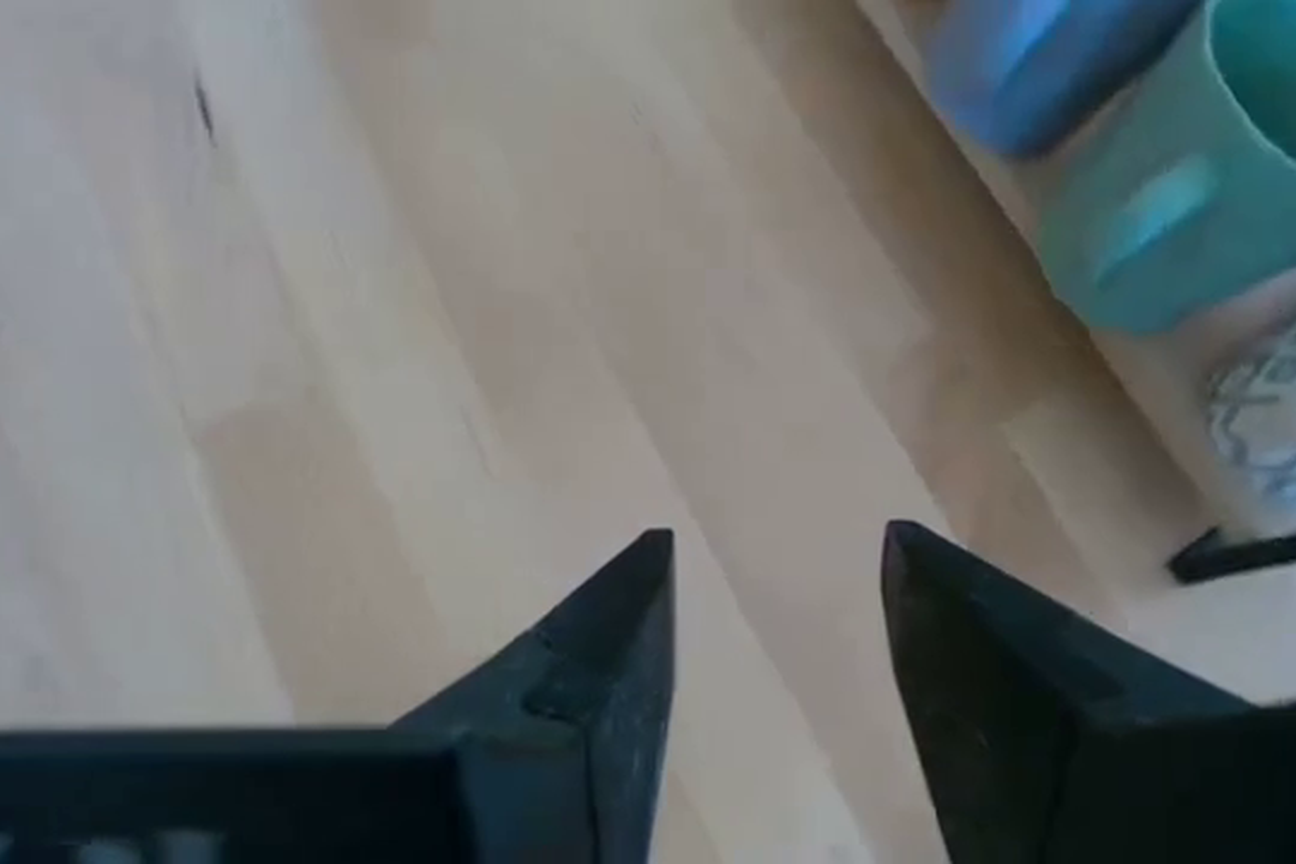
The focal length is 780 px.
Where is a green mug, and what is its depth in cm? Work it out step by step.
Position in the image: (1290, 109)
Opposite edges: (1173, 44), (1281, 269)
Size in pixels = sqrt((1281 - 1173)^2 + (269 - 44)^2) = 250 px
Actual size: about 8.1 cm
Distance = focal length * actual size / size in pixels = 780 * 8.1 / 250 = 25.3 cm
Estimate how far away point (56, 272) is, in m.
0.264
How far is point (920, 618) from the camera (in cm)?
9.1
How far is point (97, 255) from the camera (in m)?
0.269
